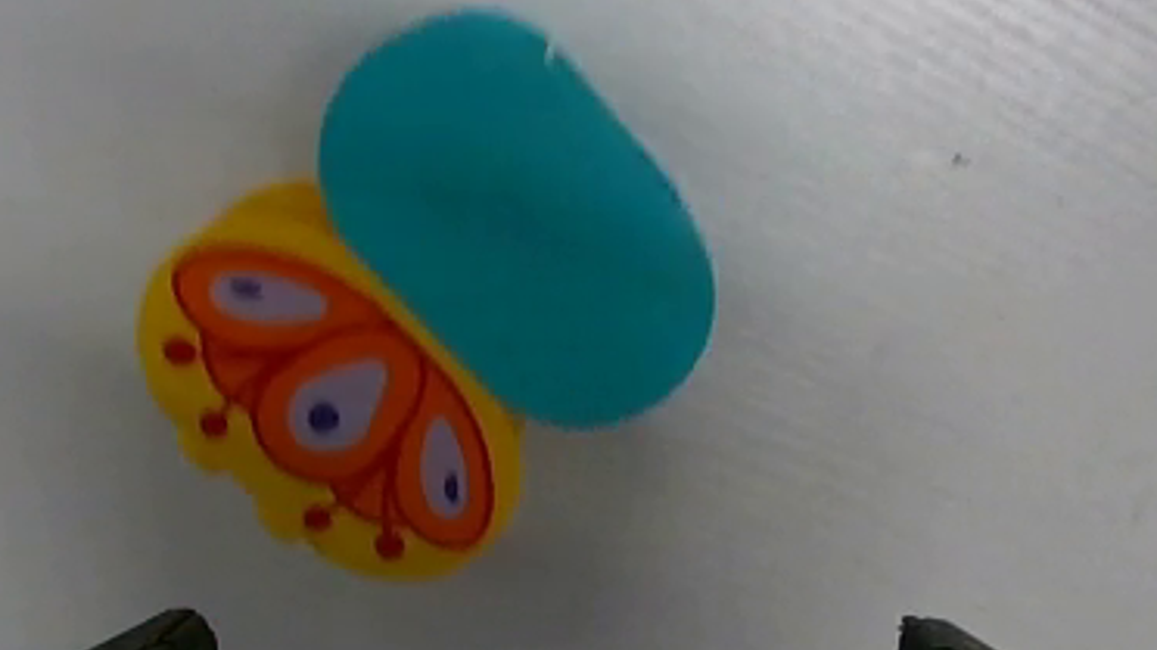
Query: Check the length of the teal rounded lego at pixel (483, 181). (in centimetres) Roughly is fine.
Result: My estimate is 6 cm.
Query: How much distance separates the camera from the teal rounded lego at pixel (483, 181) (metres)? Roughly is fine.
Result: Looks like 0.17 m.
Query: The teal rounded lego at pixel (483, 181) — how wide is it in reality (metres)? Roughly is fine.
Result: About 0.04 m.
